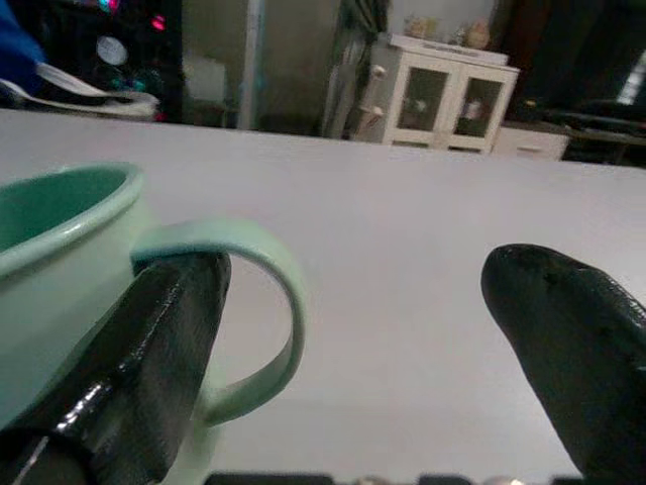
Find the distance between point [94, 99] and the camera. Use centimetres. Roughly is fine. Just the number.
59

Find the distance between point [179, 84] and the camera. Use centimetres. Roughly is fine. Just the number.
87

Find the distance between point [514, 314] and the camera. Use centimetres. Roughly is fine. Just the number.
9

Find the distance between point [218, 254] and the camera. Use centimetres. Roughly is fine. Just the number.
10

